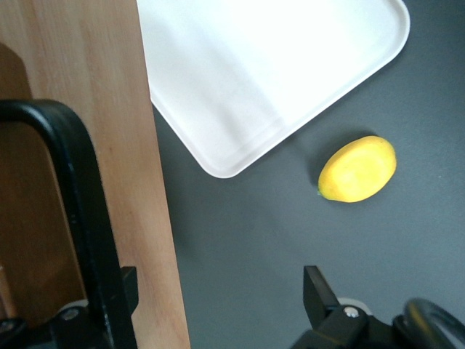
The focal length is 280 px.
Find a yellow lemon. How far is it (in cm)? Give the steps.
Position in the image: (357, 169)
Opposite edges: (329, 199), (387, 141)
Apparent size = sqrt((387 - 329)^2 + (199 - 141)^2) = 82 px
Actual size: about 8.0 cm
Depth = focal length * actual size / apparent size = 280 * 8.0 / 82 = 27.3 cm
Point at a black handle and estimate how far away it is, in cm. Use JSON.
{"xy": [73, 218], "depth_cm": 8.3}
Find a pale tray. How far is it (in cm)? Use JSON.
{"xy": [275, 65], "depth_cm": 30.7}
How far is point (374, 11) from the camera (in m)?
0.27
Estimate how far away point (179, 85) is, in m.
0.34
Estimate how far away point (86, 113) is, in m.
0.13
